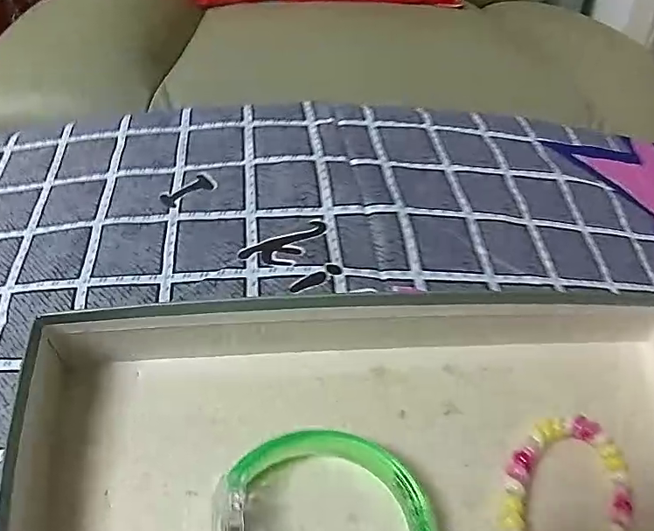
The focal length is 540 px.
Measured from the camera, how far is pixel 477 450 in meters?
0.195

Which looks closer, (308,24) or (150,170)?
(150,170)

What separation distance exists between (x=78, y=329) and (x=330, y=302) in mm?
95

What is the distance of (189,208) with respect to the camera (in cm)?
27.1

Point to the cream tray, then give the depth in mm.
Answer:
[72, 348], 190 mm

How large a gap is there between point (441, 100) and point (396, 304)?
0.416 metres

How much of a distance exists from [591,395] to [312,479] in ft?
0.441

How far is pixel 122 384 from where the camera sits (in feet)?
0.648

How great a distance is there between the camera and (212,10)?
748 millimetres

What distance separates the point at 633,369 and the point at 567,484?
8.0 cm

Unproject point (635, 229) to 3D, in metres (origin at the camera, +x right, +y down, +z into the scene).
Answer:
(0.200, -0.033, 0.310)

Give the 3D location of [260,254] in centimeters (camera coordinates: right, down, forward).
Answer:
(-3.1, -0.5, 25.1)

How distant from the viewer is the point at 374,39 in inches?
25.94

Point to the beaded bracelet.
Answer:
(622, 506)

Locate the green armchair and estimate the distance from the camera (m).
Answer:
[386, 51], 0.637 m

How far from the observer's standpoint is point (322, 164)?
0.303 meters

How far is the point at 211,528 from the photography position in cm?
16.3

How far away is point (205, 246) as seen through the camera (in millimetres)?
253

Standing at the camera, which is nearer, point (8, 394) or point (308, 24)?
point (8, 394)

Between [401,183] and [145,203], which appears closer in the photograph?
[145,203]
